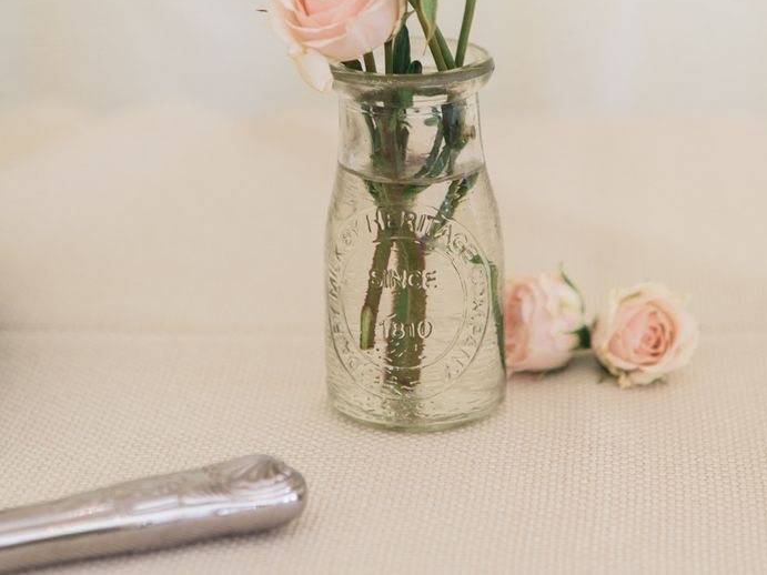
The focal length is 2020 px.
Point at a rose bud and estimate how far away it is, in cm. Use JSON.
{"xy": [332, 1], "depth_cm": 58.1}
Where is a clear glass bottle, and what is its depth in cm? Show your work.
Position in the image: (413, 253)
Endpoints: (410, 77), (416, 426)
Size in the image = √((416 - 410)² + (426 - 77)²) = 349 px
Physical size ≈ 11.0 cm
Depth = focal length · physical size / size in the image = 2020 · 11.0 / 349 = 63.7 cm
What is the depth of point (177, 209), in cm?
87.5
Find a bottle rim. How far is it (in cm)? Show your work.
Position in the image: (420, 80)
Endpoints: (334, 81), (493, 64)
Size in the image = √((493 - 334)² + (81 - 64)²) = 160 px
Physical size ≈ 4.8 cm
Depth = focal length · physical size / size in the image = 2020 · 4.8 / 160 = 60.6 cm
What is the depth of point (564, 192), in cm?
89.2
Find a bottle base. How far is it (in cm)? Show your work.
Position in the image: (414, 416)
Endpoints: (336, 412), (494, 412)
Size in the image = 494 - 336 = 158 px
Physical size ≈ 5.1 cm
Depth = focal length · physical size / size in the image = 2020 · 5.1 / 158 = 65.2 cm
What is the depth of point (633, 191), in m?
0.892
